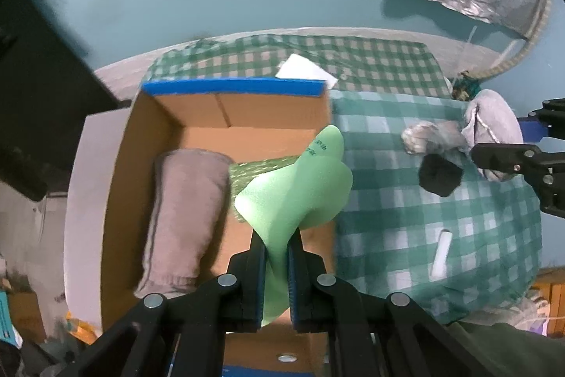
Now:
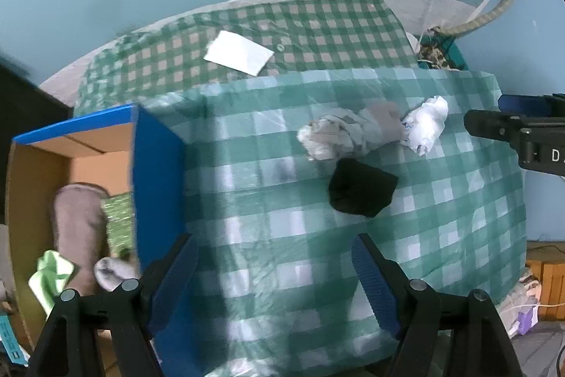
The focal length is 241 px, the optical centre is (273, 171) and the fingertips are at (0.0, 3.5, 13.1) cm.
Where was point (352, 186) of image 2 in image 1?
[438, 173]
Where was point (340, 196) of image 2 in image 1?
[430, 178]
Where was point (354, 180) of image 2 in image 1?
[438, 169]
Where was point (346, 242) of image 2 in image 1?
[428, 216]
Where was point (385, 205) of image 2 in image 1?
[452, 191]
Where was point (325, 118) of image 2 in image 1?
[419, 125]
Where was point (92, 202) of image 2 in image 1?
[219, 166]
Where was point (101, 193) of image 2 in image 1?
[226, 159]
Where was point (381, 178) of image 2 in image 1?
[454, 169]
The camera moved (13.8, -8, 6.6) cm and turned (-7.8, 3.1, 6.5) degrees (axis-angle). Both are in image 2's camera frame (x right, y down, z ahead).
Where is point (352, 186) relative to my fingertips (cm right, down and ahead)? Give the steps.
Match in image 1: (438, 173)
Lens distortion: too large to triangulate
Depth ≈ 23.5 cm
Right of the camera ≈ 8.1 cm
Down from the camera ≈ 1.6 cm
Offset = (right, down, depth) - fingertips = (8.1, 1.6, 23.5) - (0.0, 3.5, 13.1) = (8.1, -1.9, 10.4) cm
Between the fingers? no
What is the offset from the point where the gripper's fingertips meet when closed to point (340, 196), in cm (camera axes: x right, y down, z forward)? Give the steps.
Match in image 1: (430, 178)
Lens distortion: too large to triangulate
Depth ≈ 23.9 cm
Right of the camera ≈ 6.9 cm
Down from the camera ≈ 2.6 cm
Offset = (right, down, depth) - fingertips = (6.9, 2.6, 23.9) - (0.0, 3.5, 13.1) = (6.9, -0.9, 10.8) cm
Between the fingers? no
